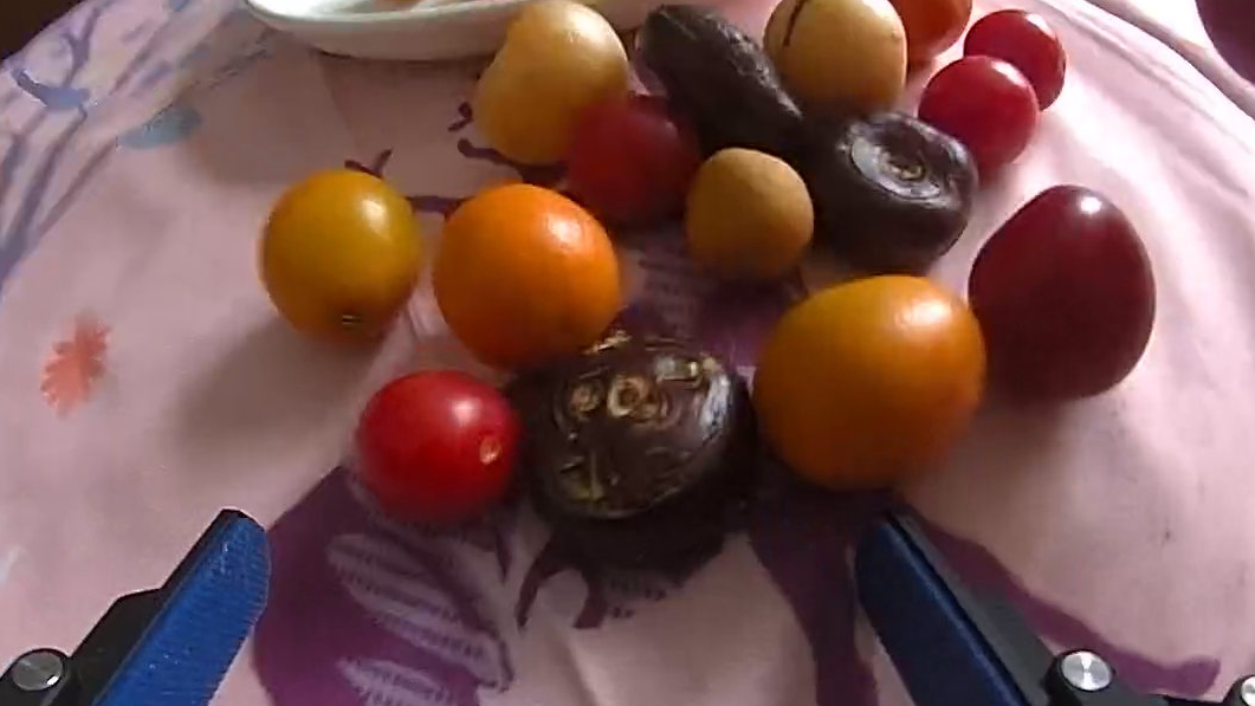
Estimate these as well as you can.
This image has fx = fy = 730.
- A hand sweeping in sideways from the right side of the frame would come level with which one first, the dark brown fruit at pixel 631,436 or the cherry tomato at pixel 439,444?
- the dark brown fruit
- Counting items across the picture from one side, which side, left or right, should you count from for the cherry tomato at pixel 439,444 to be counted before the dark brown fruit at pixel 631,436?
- left
